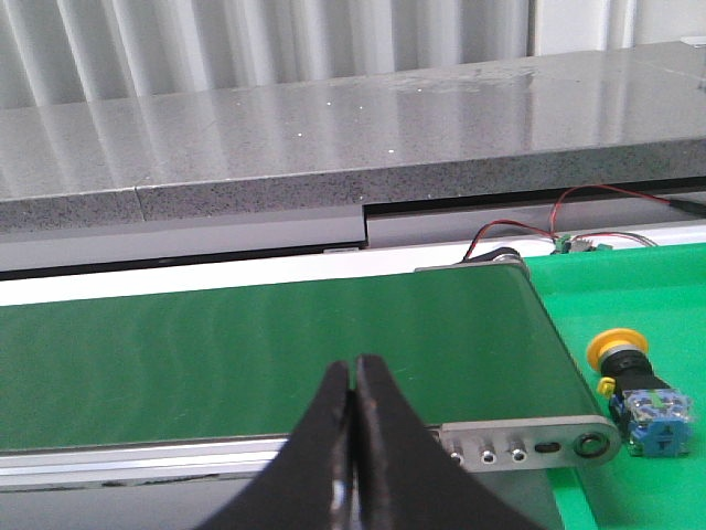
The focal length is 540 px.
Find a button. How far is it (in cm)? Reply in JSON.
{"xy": [640, 390], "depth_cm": 31.9}
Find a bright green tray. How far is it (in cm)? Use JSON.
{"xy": [651, 287], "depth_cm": 45.7}
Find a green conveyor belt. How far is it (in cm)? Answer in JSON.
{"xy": [276, 347], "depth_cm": 32.8}
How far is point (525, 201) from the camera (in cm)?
57.1
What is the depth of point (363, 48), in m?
1.00
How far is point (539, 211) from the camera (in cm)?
56.7
